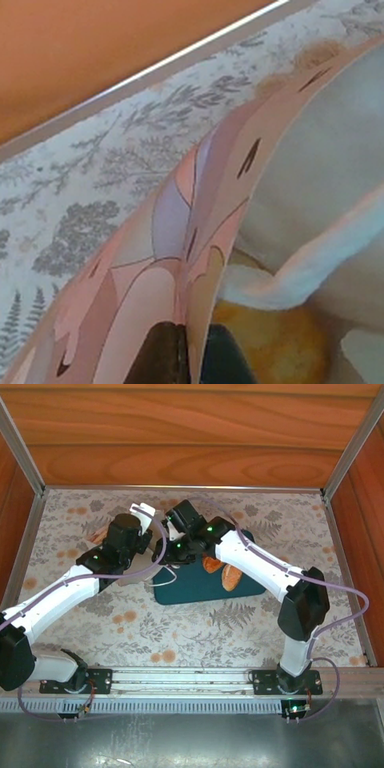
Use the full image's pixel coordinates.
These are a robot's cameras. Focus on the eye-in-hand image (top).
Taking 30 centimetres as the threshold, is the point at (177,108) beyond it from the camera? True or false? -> true
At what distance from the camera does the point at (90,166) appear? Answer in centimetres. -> approximately 48.3 centimetres
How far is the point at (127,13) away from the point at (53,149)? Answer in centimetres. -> approximately 13.0 centimetres
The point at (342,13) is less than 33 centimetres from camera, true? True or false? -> false
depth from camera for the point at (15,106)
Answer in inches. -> approximately 21.5 inches
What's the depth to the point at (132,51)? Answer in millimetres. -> approximately 535 millimetres
